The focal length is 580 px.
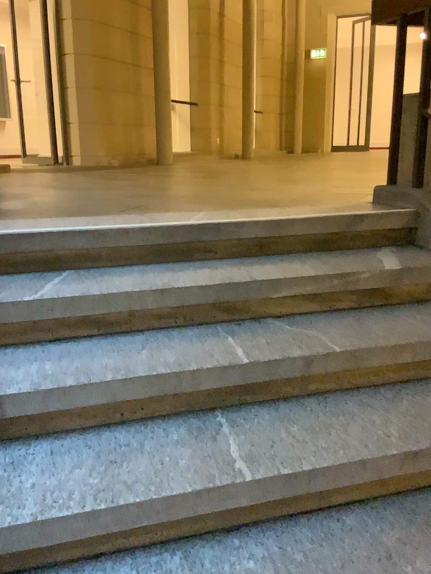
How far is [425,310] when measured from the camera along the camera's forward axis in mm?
2090

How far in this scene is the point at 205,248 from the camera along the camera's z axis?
7.31 feet

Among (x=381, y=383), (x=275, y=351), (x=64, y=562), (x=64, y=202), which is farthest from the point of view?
(x=64, y=202)

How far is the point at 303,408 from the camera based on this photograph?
1.69 metres

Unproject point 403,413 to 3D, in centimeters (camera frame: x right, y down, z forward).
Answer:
(54, 36, 166)

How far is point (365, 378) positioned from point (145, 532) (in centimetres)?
81

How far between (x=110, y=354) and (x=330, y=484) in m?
0.71

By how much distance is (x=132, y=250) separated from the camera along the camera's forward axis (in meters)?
2.14

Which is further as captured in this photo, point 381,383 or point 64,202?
point 64,202

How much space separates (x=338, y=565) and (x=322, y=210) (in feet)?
5.09

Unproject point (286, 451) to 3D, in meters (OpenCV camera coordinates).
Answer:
(0.18, 0.41, 1.45)

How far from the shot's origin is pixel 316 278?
6.70ft

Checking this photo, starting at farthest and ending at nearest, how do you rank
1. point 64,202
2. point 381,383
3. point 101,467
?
point 64,202, point 381,383, point 101,467

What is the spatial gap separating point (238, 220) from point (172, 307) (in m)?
0.54

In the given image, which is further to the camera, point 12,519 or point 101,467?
point 101,467

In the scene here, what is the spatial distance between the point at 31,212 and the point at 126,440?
49.7 inches

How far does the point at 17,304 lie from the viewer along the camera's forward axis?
5.67 feet

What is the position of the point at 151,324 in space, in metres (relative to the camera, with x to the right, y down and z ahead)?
(-0.21, 0.12, 1.88)

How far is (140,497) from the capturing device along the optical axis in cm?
129

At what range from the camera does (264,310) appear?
1998 millimetres

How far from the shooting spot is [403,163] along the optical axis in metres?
2.69

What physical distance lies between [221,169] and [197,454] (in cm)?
373

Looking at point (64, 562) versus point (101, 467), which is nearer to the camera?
point (64, 562)
